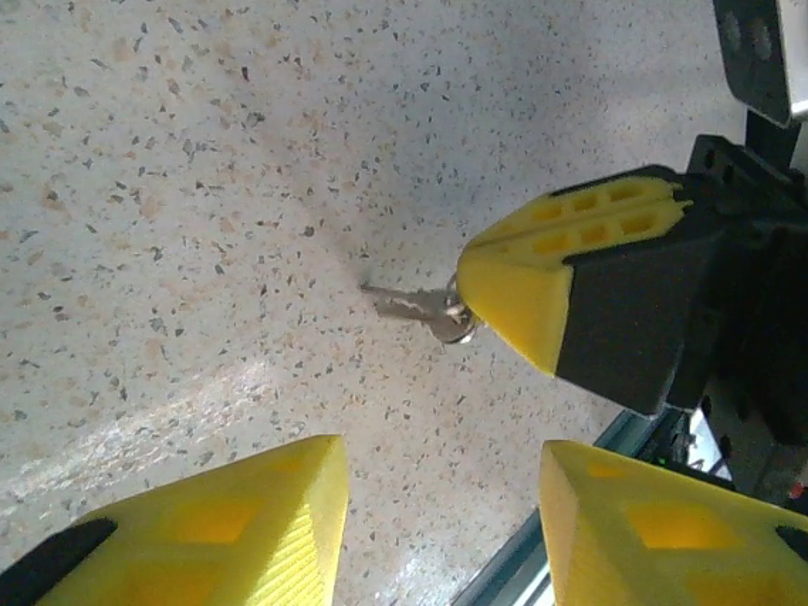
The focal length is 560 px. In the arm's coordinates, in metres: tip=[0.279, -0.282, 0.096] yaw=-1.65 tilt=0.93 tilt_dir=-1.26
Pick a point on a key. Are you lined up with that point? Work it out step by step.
Key: at (413, 305)
Spot straight below the gripper: (195, 361)
Error right in the picture ≈ 0.067 m
Error up in the picture ≈ 0.005 m
Picture right, in the arm's axes = (cos(yaw), sin(yaw)) = (cos(-1.65), sin(-1.65)) = (-0.079, -0.997)
Picture up, in the arm's axes = (-sin(yaw), cos(yaw)) = (0.997, -0.079)
Move = error right · picture right + error up · picture up = 0.067 · (-0.079, -0.997) + 0.005 · (0.997, -0.079) = (0.000, -0.067) m
Target = tip + move = (0.279, -0.282) + (0.000, -0.067) = (0.279, -0.349) m
Length of the move = √(0.000² + (-0.067)²) = 0.067 m
Lined up (within 0.02 m)? 0.067 ≥ 0.02, so no
